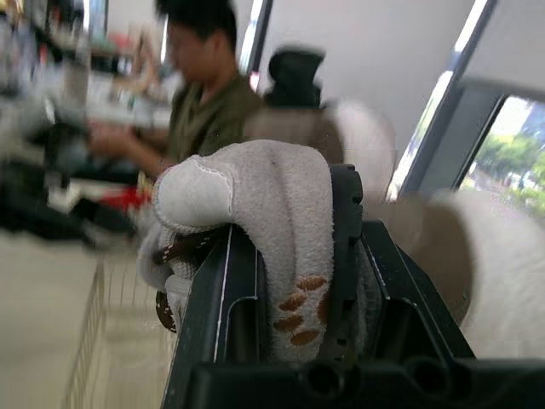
> What depth would a depth sensor at the camera report for the surface at <123, 378>?
[a] 7.3 inches
[b] 13.2 inches
[c] 4.0 inches
[b]
> the camera and the surface at <148, 396> less than 5.8 inches apart?
[a] No
[b] Yes
[a]
> Seen from the camera, which is farther off, the surface at <191, 125> or the surface at <304, 244>?
[a] the surface at <191, 125>
[b] the surface at <304, 244>
[a]
> Less than 5.7 inches from the camera: is that where the surface at <227, 240> is?
[a] Yes
[b] No
[a]
> how far the surface at <312, 162> from the surface at <274, 171>
0.4 inches
> depth of the surface at <312, 162>
[a] 5.1 inches
[b] 3.0 inches
[c] 1.0 inches
[d] 1.7 inches
[b]
